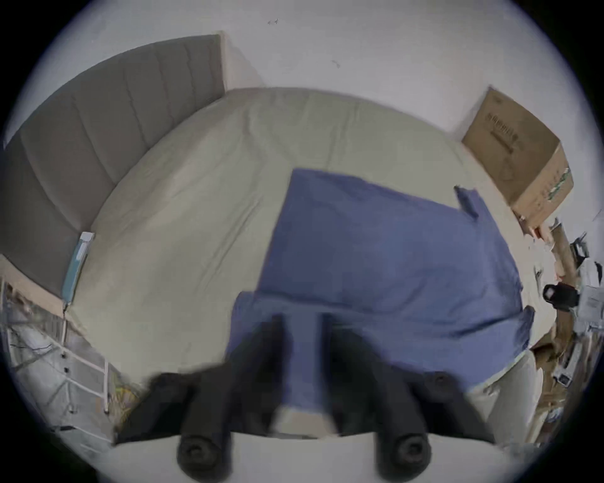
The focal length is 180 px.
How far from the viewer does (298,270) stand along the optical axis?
0.730 ft

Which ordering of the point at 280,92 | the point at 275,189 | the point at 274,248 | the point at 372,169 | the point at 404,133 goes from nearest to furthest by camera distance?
the point at 274,248, the point at 275,189, the point at 372,169, the point at 404,133, the point at 280,92

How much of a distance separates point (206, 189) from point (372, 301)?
12.49 inches

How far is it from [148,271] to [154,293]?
0.04 metres

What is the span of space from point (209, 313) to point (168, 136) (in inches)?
22.49

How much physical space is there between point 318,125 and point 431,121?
2.825 feet

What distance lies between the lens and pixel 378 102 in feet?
2.35

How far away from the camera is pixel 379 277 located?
0.726ft

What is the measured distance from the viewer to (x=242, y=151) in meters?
0.34

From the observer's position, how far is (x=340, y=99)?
0.64 metres

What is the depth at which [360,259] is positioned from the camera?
0.23m

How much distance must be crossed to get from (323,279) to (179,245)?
0.21 metres

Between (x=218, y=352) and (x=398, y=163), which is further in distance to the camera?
(x=398, y=163)

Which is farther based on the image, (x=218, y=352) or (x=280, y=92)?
(x=280, y=92)

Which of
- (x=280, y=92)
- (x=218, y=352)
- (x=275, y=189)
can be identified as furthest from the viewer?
(x=280, y=92)

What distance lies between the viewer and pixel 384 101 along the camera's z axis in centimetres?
70.0

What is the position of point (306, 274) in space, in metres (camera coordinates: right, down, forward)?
(0.005, 0.040, 0.220)

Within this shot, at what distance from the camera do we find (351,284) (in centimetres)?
21.6

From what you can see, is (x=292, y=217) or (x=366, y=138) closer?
(x=292, y=217)

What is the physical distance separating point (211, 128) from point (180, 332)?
0.52m

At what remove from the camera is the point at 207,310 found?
18.5 cm

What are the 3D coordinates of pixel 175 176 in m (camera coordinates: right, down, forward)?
(-0.266, -0.139, 0.299)

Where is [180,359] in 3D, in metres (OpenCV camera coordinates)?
(-0.145, 0.139, 0.149)
